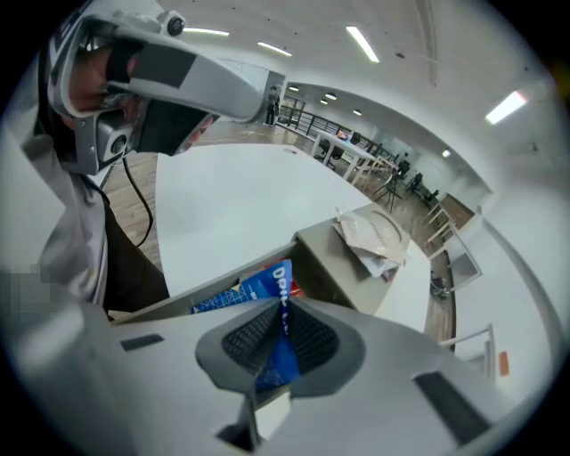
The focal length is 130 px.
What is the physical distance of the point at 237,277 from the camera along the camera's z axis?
0.409ft

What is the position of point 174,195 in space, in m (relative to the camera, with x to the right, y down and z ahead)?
(-0.218, -0.071, 0.213)

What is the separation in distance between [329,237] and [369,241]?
4.5 centimetres

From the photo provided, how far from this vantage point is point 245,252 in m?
0.19

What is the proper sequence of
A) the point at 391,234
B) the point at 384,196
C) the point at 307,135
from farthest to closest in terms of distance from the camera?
the point at 307,135
the point at 384,196
the point at 391,234

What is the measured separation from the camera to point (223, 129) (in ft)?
10.31

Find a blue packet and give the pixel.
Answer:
(268, 287)

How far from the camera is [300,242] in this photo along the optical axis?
0.15m

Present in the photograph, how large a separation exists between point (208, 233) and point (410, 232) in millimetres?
3344

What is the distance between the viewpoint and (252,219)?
0.23 m

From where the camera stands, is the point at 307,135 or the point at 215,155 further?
the point at 307,135

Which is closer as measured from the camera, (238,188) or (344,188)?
(238,188)

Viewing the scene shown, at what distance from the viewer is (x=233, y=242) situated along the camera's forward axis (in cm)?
19.1

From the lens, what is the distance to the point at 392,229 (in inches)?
8.83

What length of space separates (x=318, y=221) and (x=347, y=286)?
18.0 centimetres

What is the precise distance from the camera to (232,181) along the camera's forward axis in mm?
289

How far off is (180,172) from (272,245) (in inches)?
11.63

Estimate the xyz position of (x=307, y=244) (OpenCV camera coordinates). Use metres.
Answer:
(0.022, 0.013, 0.135)
